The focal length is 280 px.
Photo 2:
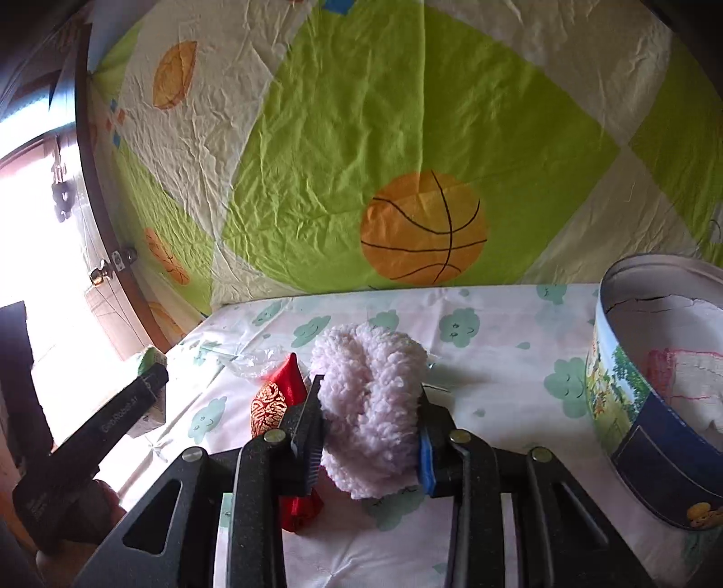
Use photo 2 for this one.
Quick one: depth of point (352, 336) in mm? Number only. 128
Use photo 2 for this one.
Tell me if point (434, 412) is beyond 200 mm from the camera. No
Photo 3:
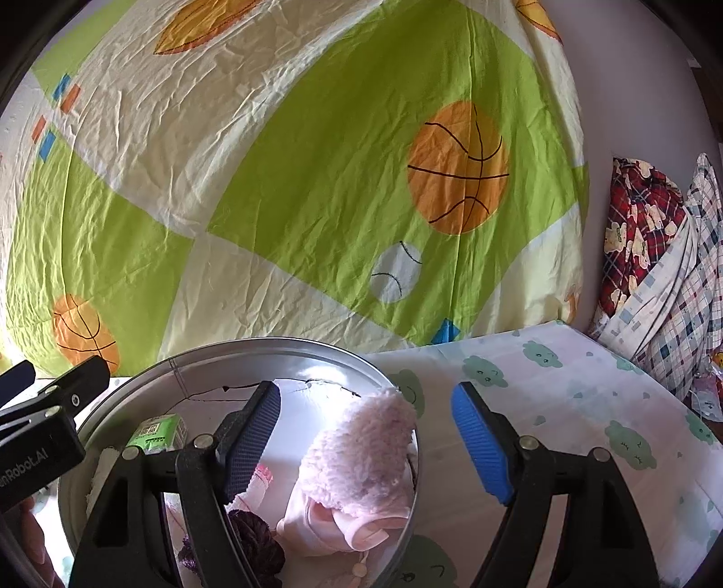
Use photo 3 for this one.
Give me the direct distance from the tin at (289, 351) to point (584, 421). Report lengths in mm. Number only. 296
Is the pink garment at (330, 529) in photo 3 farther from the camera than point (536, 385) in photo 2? No
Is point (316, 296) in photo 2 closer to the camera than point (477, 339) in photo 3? No
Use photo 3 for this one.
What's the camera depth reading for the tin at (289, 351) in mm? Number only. 260
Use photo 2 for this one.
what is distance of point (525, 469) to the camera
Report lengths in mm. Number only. 63
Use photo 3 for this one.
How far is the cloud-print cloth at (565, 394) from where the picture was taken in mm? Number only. 223
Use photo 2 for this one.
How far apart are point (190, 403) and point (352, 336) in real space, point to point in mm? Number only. 277
